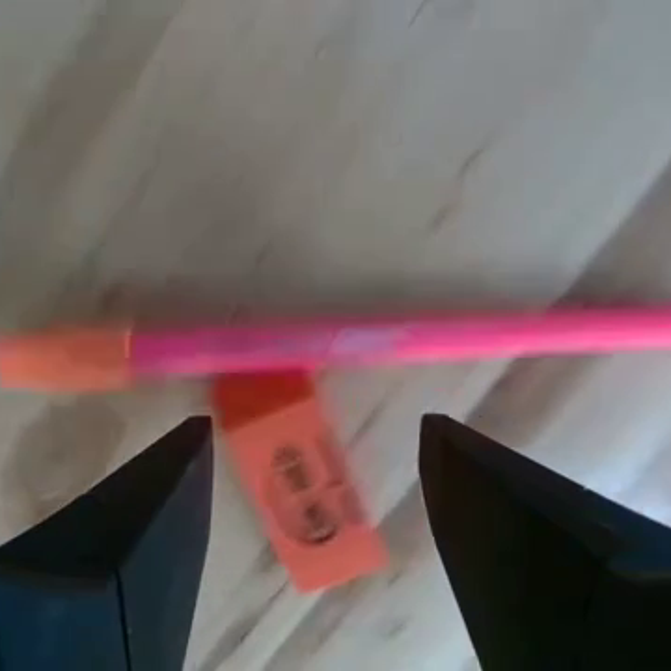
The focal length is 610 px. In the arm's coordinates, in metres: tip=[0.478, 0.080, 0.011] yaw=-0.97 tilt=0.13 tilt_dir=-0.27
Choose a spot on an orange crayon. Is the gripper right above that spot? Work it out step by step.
Orange crayon: pixel (295, 478)
Going straight down, the gripper lands at: (315, 418)
Gap right in the image ≈ -0.003 m
Gap up in the image ≈ -0.014 m
Image right, in the arm's axes = (cos(yaw), sin(yaw)) = (cos(-0.97), sin(-0.97)) = (0.565, -0.825)
Image up, in the arm's axes = (-sin(yaw), cos(yaw)) = (0.825, 0.565)
Move = gap right × image right + gap up × image up = -0.003 × (0.565, -0.825) + (-0.014) × (0.825, 0.565) = (-0.013, -0.005) m
Goal = tip + move = (0.478, 0.080) + (-0.013, -0.005) = (0.465, 0.075) m
Distance to move = √((-0.013)² + (-0.005)²) = 0.014 m
Lined up (within 0.02 m)? 0.014 < 0.02, so yes
